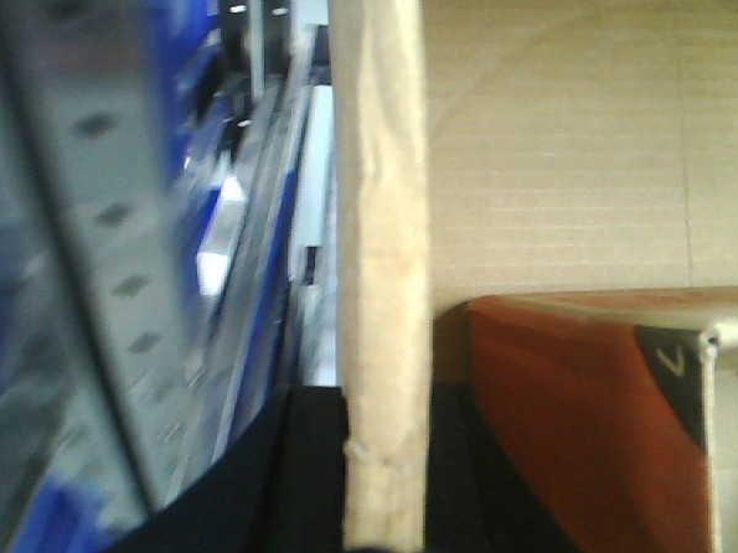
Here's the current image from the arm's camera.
[request] Judge whether the spot at pixel 702,103 lies more than 62cm away from the camera.
[reply] Nope
[request] If you measured from the camera, would the spot at pixel 274,189 or the spot at pixel 357,284 be closer?
[reply] spot at pixel 357,284
[request] How big is the depth gap between the spot at pixel 507,184 and the spot at pixel 376,517? Use cm. Number only.
[reply] 18.7
[request] Depth reading at the spot at pixel 386,288? Use cm. Number only.
[reply] 8.1
[request] How far does the camera sit from the spot at pixel 150,547? Use cm. Number only.
[reply] 6.7
[request] How long would a straight line from the spot at pixel 274,189 to the spot at pixel 507,184 be? Use cm. Number only.
[reply] 37.1
